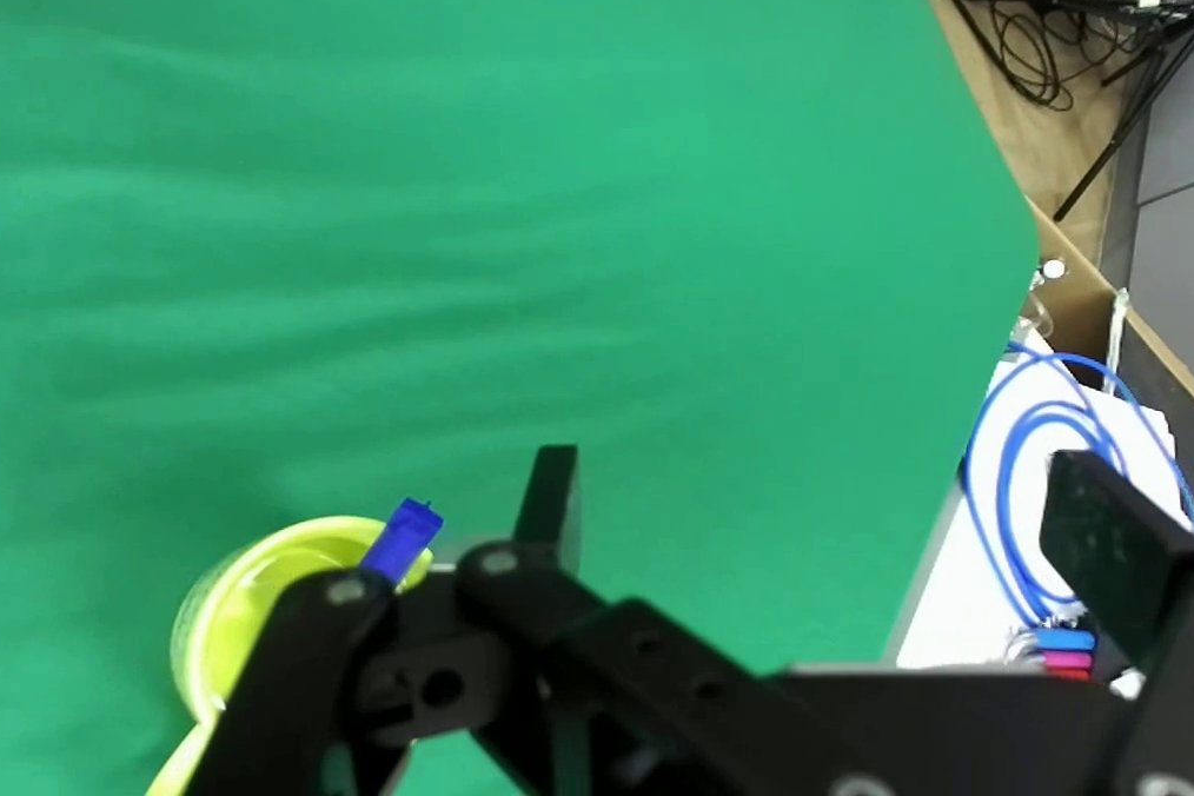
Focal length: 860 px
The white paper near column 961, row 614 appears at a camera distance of 24.5 inches.
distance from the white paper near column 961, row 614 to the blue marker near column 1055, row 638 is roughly 4.1 inches
